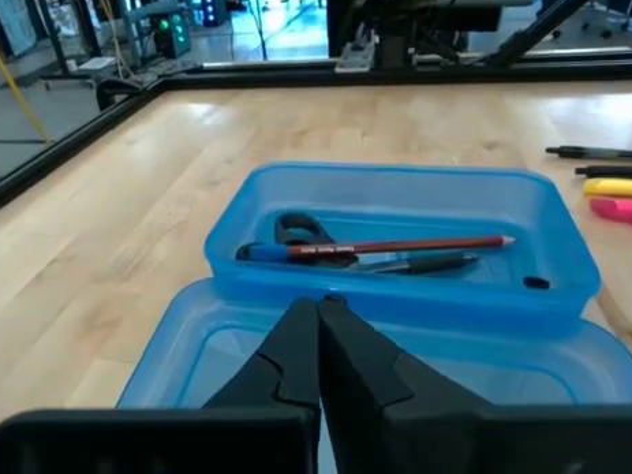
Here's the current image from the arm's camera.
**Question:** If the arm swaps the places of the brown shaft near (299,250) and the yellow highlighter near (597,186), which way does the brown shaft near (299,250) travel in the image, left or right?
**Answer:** Right.

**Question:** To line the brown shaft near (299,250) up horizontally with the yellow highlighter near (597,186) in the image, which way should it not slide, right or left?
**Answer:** Left.

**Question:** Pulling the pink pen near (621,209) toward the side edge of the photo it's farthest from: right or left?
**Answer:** Left.

